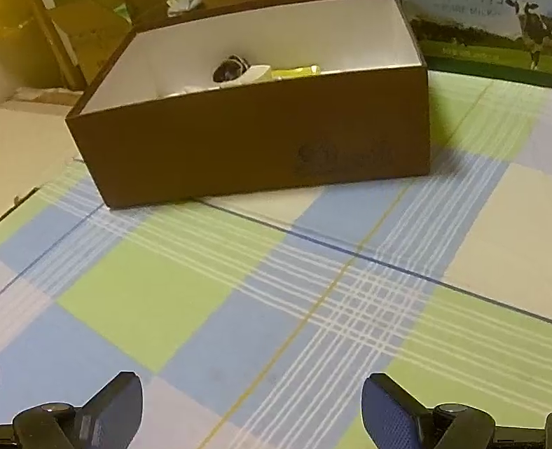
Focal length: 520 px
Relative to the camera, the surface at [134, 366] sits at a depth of 39 cm.
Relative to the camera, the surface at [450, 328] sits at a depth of 36 cm.
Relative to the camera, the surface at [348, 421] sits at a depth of 32 cm.
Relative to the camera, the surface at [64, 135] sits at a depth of 135 cm.
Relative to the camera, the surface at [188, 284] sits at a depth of 45 cm.
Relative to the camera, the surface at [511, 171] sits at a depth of 47 cm.
